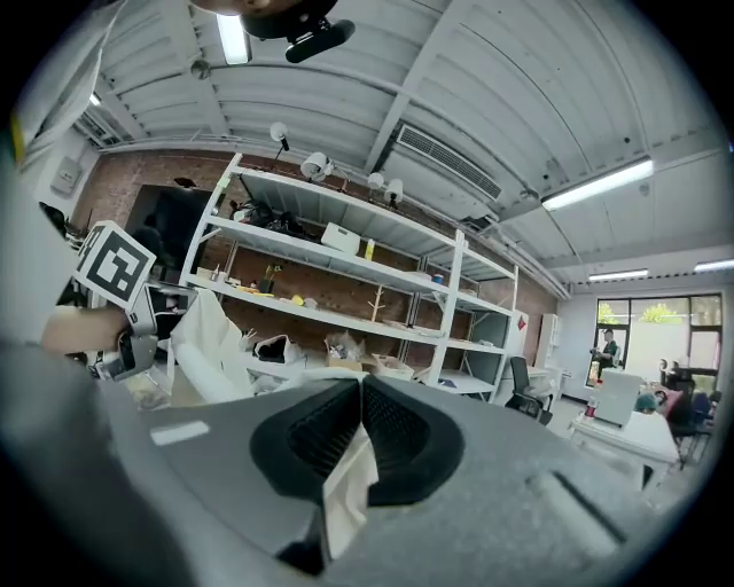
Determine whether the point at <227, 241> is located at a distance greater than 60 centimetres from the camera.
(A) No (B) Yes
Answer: B
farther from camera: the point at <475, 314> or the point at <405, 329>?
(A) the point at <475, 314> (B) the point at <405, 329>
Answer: A
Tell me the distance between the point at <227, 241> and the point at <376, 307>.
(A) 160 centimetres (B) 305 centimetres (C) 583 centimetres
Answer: A
